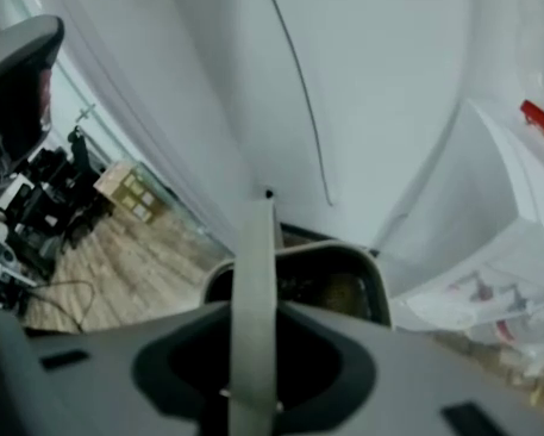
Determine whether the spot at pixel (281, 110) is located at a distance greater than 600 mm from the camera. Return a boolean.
False

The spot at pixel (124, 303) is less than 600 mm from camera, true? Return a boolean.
False

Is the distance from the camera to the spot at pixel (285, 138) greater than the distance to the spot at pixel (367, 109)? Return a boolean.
True

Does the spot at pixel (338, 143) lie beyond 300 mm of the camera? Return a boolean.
True

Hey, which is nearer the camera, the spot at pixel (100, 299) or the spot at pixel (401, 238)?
Looks like the spot at pixel (401, 238).

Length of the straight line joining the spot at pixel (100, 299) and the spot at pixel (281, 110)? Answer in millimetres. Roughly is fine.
Roughly 1867 mm.

